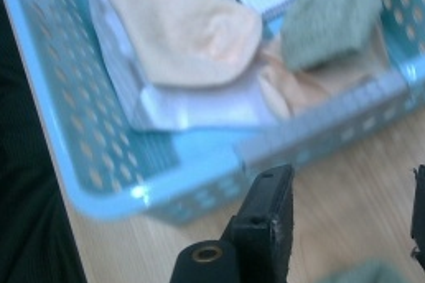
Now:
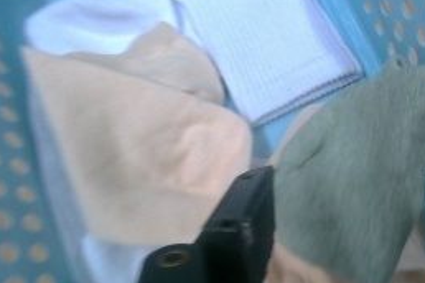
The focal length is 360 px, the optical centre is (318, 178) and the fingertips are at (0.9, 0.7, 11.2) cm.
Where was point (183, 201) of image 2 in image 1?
[213, 68]
